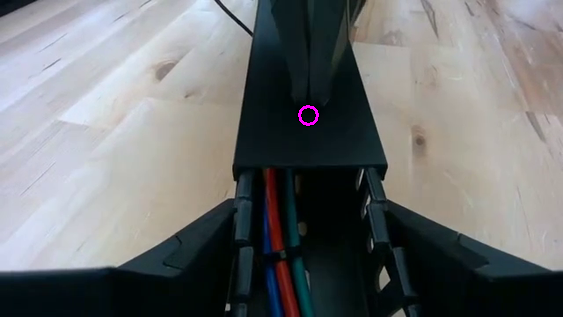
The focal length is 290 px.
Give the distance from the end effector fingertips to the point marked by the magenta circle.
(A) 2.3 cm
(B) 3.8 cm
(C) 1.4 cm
B
